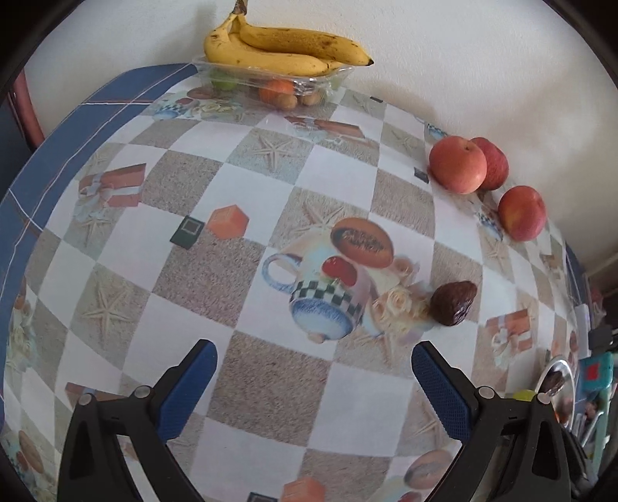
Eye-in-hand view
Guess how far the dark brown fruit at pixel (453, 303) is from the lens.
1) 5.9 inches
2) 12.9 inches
1
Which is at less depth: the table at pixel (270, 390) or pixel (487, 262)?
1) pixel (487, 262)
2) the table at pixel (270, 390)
2
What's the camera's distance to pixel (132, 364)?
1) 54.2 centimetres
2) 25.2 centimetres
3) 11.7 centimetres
3
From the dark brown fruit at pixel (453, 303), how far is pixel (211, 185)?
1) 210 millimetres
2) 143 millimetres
1
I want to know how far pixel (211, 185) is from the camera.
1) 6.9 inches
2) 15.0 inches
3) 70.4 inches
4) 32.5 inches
1
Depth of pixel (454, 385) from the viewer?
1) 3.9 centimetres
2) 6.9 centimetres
2
